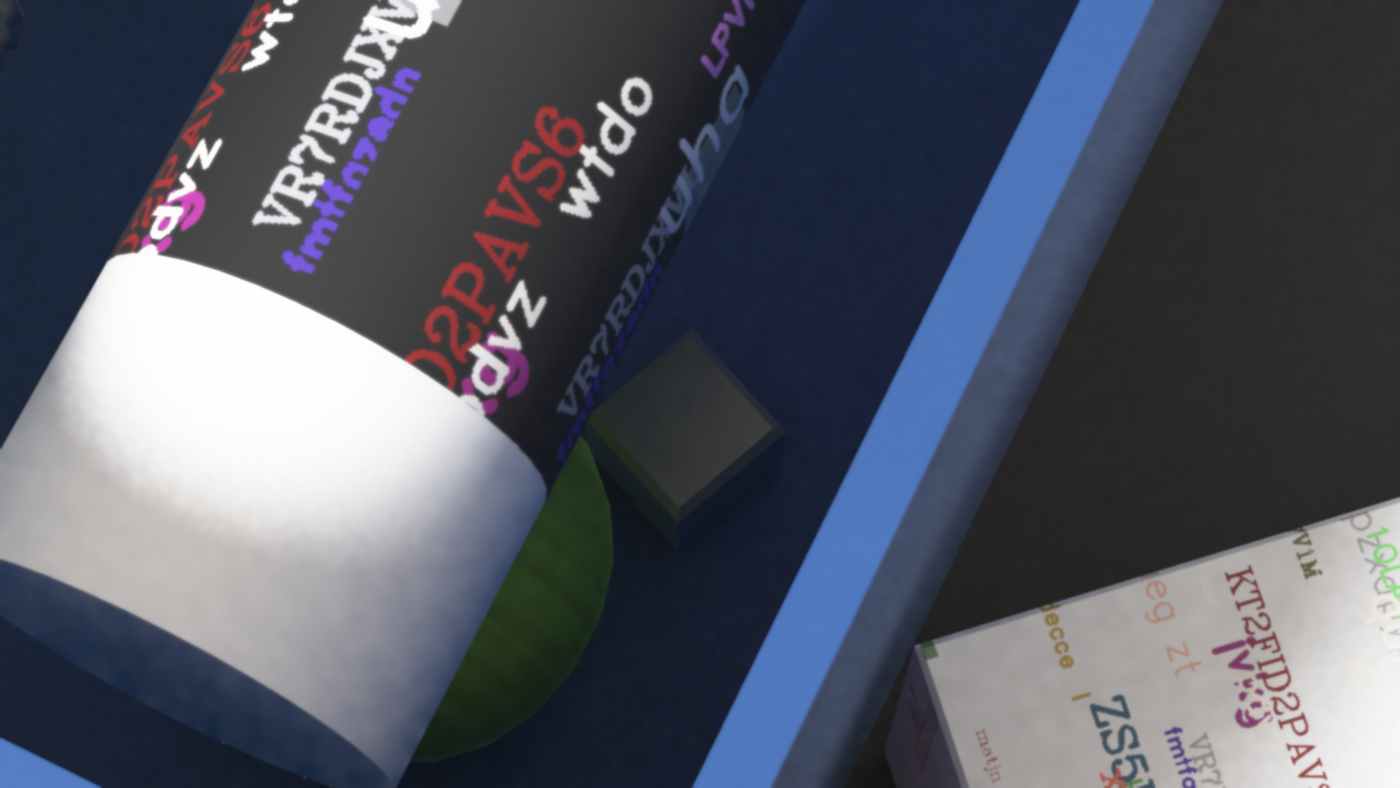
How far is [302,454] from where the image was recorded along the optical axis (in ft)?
1.388

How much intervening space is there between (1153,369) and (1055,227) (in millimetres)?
154

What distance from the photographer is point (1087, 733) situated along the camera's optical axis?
466mm

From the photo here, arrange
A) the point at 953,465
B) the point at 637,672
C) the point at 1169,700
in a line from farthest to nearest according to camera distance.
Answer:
the point at 637,672
the point at 1169,700
the point at 953,465

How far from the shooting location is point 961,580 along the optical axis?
54.7cm

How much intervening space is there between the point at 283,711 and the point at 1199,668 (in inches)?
4.58

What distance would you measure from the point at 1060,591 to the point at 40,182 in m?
0.162

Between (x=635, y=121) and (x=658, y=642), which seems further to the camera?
(x=658, y=642)

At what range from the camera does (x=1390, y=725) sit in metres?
0.466

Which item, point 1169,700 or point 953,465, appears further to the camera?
point 1169,700

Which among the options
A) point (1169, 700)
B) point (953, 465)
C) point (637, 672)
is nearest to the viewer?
point (953, 465)

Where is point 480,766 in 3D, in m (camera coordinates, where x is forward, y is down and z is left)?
(0.536, 0.053, 0.031)

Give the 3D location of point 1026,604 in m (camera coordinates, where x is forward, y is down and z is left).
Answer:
(0.546, 0.031, -0.047)

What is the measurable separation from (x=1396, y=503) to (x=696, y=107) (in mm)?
103

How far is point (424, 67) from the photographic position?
1.430 feet

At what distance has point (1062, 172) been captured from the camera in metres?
0.384

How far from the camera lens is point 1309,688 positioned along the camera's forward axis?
0.467m

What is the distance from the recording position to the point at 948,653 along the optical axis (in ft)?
1.536

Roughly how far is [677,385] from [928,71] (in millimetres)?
69

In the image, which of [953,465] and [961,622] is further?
[961,622]

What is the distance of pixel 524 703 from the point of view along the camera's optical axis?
502 millimetres

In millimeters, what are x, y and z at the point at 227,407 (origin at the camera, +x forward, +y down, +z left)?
(423, 2, 53)

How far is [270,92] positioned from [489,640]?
0.282 ft
